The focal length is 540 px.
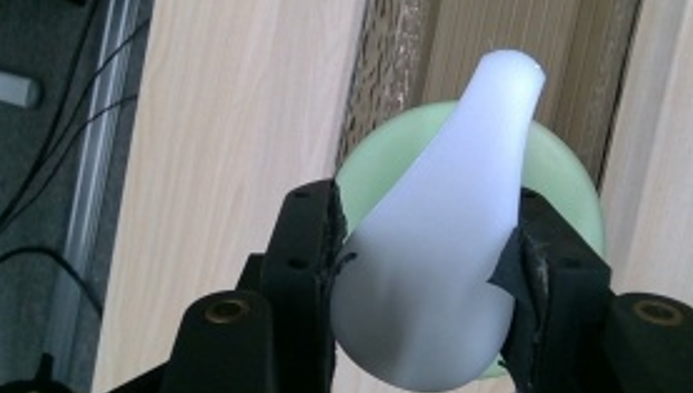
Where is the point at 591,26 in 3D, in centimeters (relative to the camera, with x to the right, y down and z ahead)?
(16.4, -11.4, 35.8)

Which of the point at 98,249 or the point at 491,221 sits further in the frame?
the point at 98,249

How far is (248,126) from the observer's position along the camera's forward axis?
447 millimetres

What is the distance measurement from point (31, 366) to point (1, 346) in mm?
108

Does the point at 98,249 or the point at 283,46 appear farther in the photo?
the point at 98,249

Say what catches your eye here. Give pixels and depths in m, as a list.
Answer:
- green bottle shoulder (564, 166): 0.143 m

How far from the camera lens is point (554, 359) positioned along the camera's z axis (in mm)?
79

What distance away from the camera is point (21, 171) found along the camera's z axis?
1.366m

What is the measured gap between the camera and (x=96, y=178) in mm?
1291

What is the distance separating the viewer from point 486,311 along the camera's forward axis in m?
0.092

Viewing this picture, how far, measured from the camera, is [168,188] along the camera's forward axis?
47.5 cm

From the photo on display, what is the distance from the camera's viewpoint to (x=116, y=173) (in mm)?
1272

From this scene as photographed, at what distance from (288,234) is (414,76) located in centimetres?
33.1

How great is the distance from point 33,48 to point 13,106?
153mm

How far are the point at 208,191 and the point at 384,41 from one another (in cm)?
19.6

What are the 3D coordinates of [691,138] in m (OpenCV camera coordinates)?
(0.222, -0.037, 0.340)

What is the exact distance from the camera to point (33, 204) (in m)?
1.357
